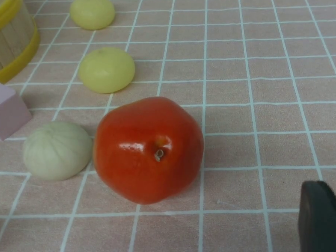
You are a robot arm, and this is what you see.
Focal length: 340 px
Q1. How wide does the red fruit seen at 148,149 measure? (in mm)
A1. 76 millimeters

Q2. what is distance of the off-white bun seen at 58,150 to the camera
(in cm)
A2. 26.5 centimeters

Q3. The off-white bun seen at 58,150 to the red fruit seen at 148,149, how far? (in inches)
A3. 3.8 inches

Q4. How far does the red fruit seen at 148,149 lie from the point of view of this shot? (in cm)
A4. 21.3 centimeters

